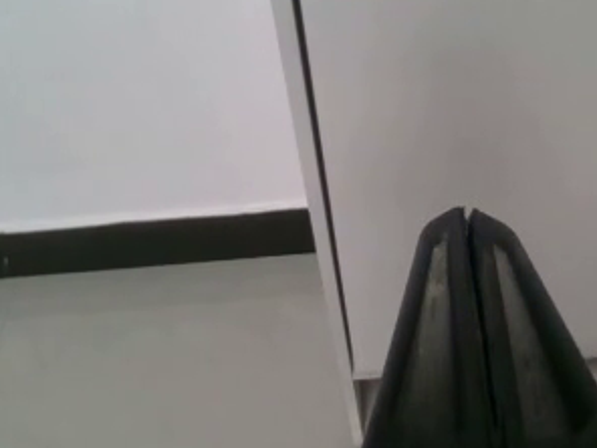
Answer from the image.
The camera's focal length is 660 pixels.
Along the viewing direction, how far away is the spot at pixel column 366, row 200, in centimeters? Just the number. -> 32
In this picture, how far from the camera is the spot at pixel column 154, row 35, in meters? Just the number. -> 0.52
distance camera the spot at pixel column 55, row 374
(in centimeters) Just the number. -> 63
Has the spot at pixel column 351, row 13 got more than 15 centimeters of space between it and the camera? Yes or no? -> Yes
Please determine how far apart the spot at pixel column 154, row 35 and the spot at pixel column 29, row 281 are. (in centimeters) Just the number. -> 31
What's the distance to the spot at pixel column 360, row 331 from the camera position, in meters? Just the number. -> 0.40
